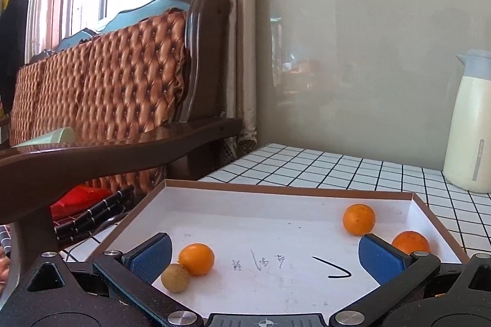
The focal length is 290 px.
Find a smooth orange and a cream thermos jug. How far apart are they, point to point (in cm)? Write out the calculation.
Smooth orange: pixel (197, 257), depth ≈ 24.6 cm
Cream thermos jug: pixel (479, 131), depth ≈ 41.1 cm
Offset in the image plane ≈ 47.3 cm
Depth offset = 41.1 - 24.6 = 16.5 cm
Straight-line distance = sqrt(offset in the image plane^2 + depth offset^2) = sqrt(47.3^2 + 16.5^2) = 50.1 cm
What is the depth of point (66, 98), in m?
0.846
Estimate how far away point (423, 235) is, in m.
0.289
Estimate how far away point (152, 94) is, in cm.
62.6
